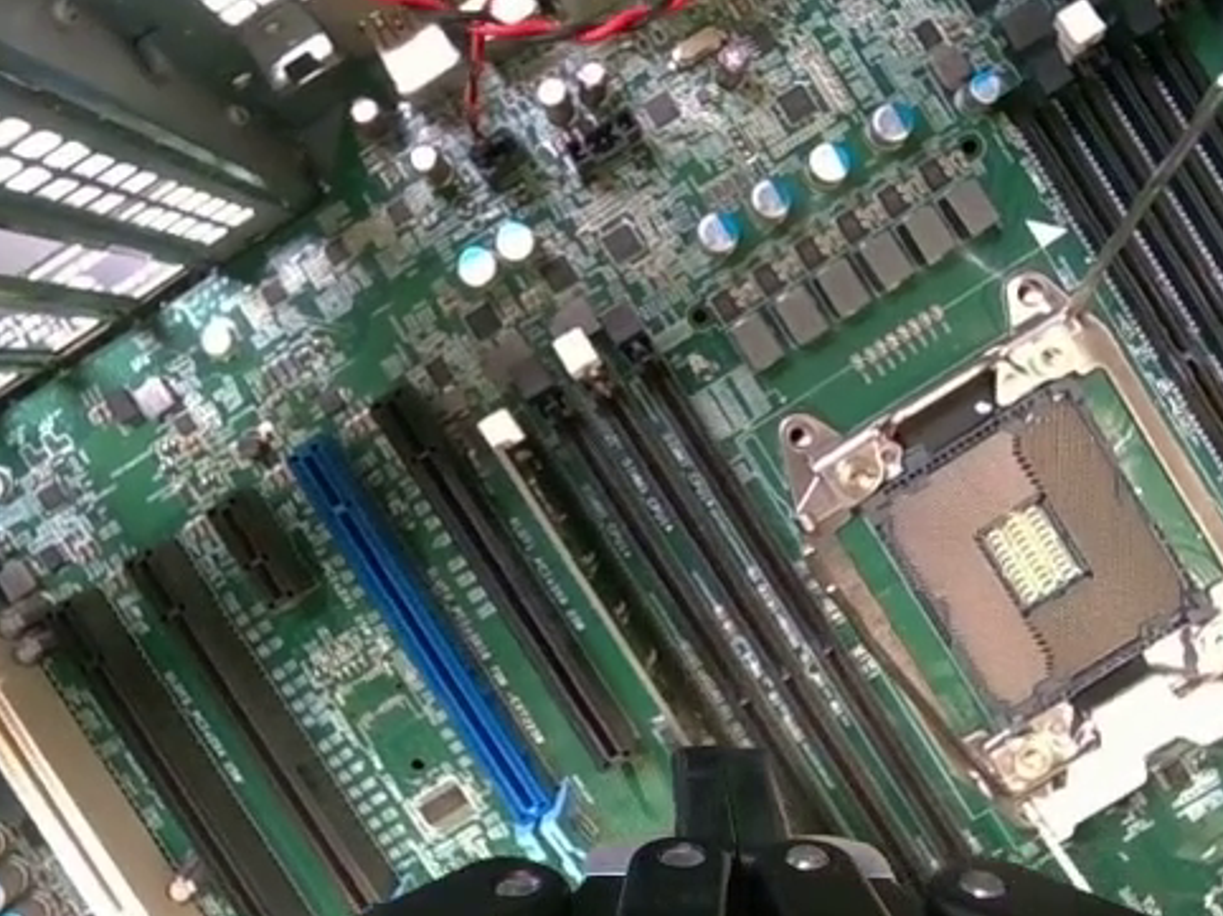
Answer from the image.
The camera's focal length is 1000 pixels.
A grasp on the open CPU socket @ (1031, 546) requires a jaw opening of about 7.9 centimetres.
